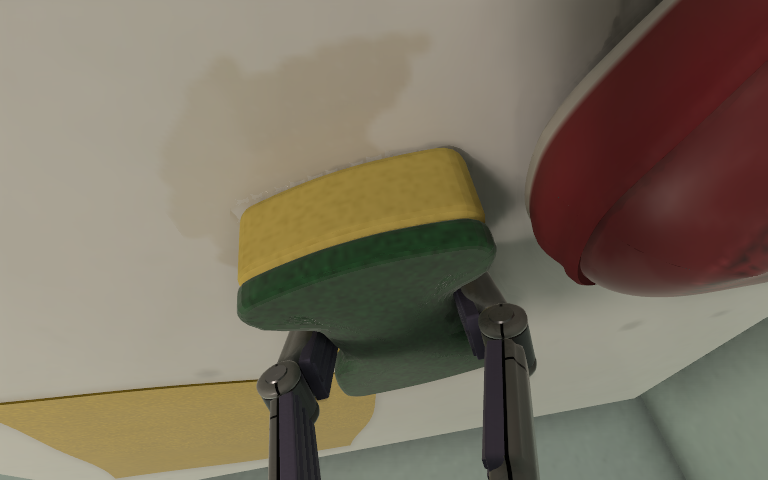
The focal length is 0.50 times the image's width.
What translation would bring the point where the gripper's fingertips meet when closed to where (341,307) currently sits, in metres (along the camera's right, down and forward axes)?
(-0.013, -0.008, -0.028)

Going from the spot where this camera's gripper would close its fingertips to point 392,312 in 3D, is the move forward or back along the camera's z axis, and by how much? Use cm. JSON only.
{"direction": "back", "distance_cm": 2.2}

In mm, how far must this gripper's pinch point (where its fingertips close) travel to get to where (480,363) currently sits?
49

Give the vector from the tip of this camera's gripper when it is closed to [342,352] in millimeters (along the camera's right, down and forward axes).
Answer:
(-18, 15, 14)

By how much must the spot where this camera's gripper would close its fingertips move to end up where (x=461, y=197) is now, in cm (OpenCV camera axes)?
(1.5, -3.5, -3.5)

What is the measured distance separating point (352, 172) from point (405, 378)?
88 mm

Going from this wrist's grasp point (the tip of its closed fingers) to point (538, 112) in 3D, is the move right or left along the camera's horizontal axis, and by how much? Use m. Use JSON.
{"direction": "right", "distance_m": 0.037}

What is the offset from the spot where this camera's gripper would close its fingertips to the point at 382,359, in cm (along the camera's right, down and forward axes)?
(-0.3, 1.5, 0.4)

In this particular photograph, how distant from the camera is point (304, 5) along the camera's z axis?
0.073m

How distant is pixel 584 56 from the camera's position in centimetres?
9.1

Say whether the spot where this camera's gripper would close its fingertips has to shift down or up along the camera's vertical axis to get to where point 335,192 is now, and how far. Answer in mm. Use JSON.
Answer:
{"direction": "up", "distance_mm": 37}

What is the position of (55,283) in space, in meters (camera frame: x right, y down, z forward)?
(-0.103, 0.014, 0.124)

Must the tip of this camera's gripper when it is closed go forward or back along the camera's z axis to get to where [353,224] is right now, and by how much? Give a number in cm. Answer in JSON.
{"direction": "back", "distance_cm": 3.5}

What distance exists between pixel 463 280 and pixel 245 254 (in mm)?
55

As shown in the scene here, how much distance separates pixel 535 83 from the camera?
0.311ft

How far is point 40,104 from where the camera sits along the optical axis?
0.262 ft

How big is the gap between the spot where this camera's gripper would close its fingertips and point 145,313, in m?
0.093

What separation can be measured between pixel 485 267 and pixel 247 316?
5.8 cm

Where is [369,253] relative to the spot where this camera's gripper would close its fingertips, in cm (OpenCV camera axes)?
(-0.6, -2.2, -4.1)

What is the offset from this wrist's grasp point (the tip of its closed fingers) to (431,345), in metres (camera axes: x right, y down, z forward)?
(0.013, 0.010, 0.002)
